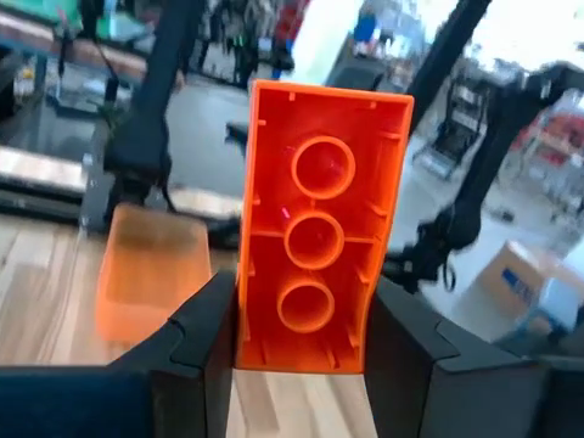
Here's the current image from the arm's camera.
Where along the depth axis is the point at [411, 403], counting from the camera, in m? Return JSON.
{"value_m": 0.070}

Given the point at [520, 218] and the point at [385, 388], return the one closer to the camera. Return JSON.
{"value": "point at [385, 388]"}

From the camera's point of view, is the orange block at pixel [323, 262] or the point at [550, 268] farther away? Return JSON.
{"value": "point at [550, 268]"}

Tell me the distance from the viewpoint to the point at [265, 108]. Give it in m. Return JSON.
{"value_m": 0.084}

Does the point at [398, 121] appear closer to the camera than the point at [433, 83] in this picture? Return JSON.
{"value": true}

